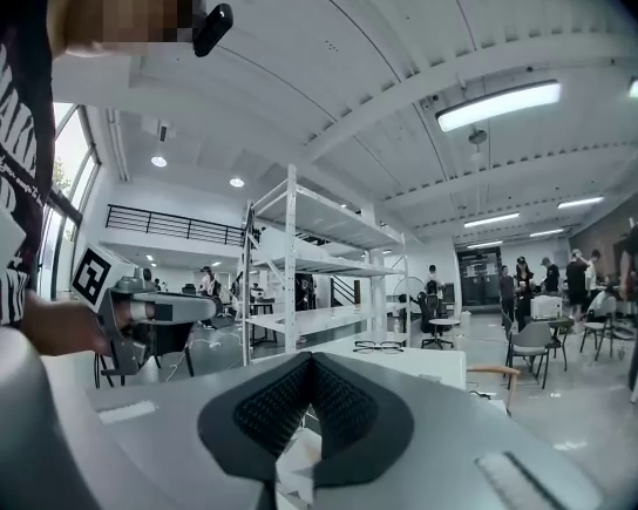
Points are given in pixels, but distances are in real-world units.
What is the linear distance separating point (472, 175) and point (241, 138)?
3280mm

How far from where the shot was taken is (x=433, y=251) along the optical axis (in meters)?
4.746

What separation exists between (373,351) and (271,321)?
0.739 m

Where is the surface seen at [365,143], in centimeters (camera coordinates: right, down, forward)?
(56.1, -136.0, 194.5)

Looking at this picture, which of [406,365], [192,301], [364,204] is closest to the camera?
[192,301]

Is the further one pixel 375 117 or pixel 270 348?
pixel 270 348

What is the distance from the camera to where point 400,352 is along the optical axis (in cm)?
44.0

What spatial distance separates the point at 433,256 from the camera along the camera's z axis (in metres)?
4.736

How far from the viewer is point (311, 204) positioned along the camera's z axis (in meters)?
1.263

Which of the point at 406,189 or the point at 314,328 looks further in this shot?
the point at 406,189

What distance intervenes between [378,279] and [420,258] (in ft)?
10.602

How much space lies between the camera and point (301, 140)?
6.232 feet

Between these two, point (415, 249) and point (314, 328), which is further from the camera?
point (415, 249)

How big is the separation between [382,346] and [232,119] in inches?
81.57

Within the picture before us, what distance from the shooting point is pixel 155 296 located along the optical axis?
0.155m

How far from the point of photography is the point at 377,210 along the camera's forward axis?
120.52 inches

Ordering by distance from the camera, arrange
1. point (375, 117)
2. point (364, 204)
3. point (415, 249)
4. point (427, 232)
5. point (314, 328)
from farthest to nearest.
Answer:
1. point (415, 249)
2. point (427, 232)
3. point (364, 204)
4. point (375, 117)
5. point (314, 328)

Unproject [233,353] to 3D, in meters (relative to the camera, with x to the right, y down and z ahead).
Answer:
(-1.263, 1.448, 2.239)

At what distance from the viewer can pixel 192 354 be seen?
6.434 feet

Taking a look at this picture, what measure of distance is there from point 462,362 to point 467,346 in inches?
142.56

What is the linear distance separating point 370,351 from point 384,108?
1.835m

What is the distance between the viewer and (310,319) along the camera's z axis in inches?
46.33

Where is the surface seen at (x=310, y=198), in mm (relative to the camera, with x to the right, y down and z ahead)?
(-58, -380, 1168)
